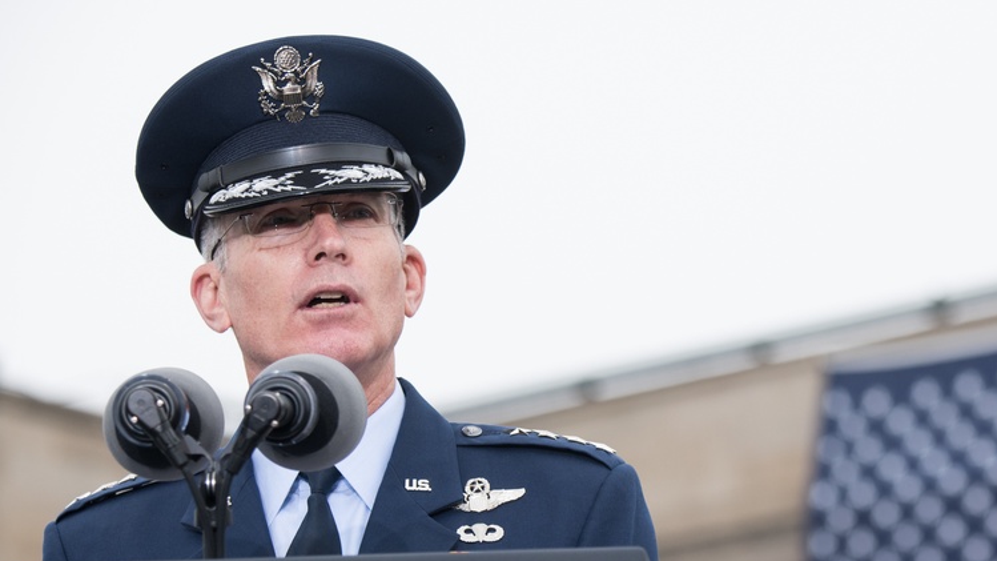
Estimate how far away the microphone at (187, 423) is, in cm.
452.7
